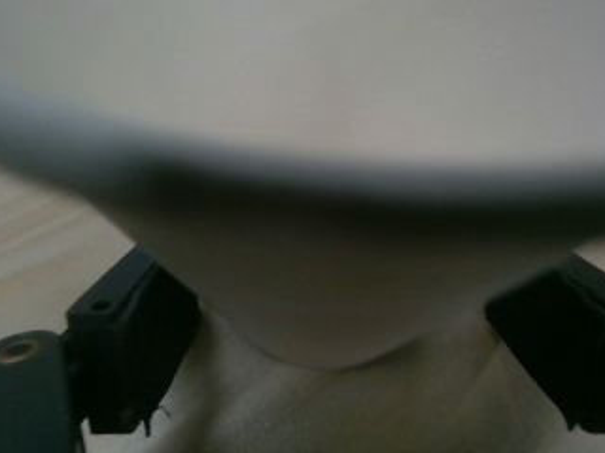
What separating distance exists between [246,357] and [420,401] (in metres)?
0.044

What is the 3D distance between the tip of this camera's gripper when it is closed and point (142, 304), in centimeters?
5.7

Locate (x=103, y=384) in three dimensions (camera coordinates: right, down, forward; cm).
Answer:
(-3.1, 2.5, 6.4)

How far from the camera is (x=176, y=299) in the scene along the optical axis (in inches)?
3.30

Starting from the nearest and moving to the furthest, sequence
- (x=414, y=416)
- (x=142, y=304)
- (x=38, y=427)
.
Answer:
(x=38, y=427) < (x=142, y=304) < (x=414, y=416)

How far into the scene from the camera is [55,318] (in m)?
0.113

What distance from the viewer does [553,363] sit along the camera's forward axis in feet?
0.232

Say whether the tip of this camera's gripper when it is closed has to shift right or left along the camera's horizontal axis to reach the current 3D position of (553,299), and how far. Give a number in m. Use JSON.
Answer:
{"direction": "right", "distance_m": 0.033}

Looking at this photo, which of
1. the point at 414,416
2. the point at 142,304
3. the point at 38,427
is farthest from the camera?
the point at 414,416

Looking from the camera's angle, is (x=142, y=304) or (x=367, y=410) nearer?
(x=142, y=304)

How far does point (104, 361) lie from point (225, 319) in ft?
0.116

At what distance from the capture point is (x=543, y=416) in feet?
0.306

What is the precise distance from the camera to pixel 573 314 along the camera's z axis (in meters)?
0.065

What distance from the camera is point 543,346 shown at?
0.073 metres

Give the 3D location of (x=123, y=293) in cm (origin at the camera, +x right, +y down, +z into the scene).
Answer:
(-3.0, 1.1, 6.8)

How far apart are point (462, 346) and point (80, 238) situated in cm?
11.4

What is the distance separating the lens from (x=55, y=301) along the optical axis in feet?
0.381

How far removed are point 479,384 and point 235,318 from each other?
61 mm

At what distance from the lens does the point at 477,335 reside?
104mm

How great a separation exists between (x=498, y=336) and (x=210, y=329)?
0.072 meters

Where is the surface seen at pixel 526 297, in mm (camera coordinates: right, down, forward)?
(42, 13, 77)

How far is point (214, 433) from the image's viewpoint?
9.6 cm

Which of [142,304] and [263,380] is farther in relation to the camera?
[263,380]

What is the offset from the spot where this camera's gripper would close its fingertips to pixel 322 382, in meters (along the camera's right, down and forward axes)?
(-0.005, 0.031, -0.013)

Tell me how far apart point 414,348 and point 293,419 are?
3.5cm
